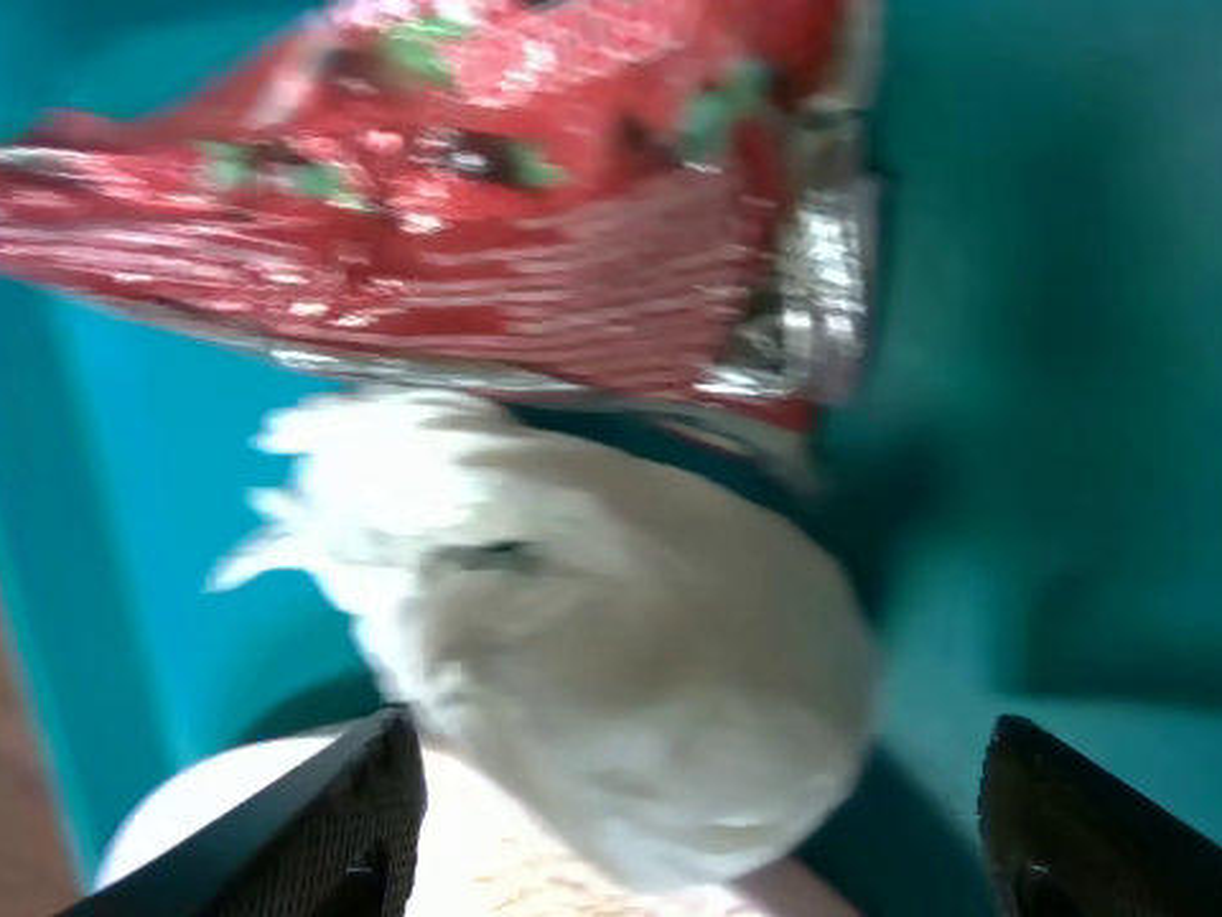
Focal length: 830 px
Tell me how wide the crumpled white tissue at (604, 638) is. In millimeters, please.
40 millimeters
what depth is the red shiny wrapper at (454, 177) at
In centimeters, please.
9.4 centimeters
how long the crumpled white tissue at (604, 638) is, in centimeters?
8.3 centimeters
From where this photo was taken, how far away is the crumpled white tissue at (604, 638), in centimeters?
9.2 centimeters
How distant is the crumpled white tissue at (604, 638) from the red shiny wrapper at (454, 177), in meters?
0.055 meters
